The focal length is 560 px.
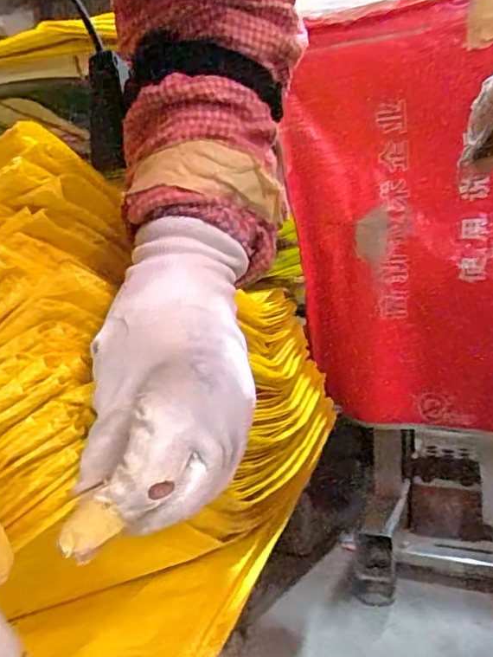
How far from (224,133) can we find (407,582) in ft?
2.405

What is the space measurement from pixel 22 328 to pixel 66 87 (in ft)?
2.739

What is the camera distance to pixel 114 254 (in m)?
0.309

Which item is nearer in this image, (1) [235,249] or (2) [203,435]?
(2) [203,435]

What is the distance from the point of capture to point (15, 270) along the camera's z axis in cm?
25.7

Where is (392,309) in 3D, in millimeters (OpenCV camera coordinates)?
(198, -26, 754)

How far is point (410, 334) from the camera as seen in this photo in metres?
0.755

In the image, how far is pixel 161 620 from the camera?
28.8cm

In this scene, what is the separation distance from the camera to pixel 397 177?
73.1cm

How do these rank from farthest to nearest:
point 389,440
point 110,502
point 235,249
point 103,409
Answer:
point 389,440 → point 235,249 → point 103,409 → point 110,502

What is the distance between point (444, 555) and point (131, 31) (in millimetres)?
788

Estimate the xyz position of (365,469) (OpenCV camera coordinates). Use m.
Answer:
(0.190, 0.224, 0.900)

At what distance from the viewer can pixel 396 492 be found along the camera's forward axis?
850 millimetres

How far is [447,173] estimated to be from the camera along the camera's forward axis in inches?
27.41

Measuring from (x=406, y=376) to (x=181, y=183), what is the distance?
0.612 m

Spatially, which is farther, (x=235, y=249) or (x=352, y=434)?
(x=352, y=434)

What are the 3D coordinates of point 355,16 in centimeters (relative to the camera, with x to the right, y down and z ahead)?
(13.9, -39.6, 68.8)

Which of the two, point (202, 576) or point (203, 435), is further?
point (202, 576)

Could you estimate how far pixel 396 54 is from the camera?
682 mm

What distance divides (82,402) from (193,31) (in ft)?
0.632

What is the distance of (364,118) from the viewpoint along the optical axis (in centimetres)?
72.0

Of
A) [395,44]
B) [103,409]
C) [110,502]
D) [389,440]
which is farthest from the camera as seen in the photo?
[389,440]
